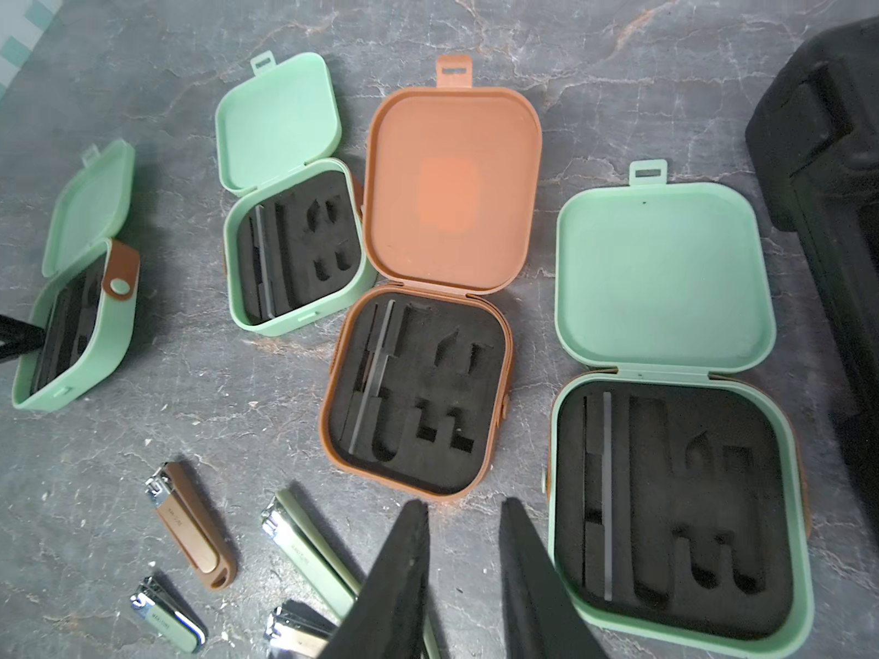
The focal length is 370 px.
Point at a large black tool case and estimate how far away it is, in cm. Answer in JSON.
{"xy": [874, 135], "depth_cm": 15.2}
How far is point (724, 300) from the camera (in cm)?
19.2
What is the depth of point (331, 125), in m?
0.289
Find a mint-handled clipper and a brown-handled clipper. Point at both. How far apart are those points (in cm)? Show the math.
Mint-handled clipper: pixel (288, 527), depth ≈ 22.1 cm
Brown-handled clipper: pixel (171, 490), depth ≈ 24.0 cm
Gap across the image ≈ 8.6 cm
Depth gap = 24.0 − 22.1 = 1.9 cm
Straight-line distance = √(gap across the image² + depth gap²) = √(8.6² + 1.9²) = 8.8 cm
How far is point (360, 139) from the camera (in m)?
0.301
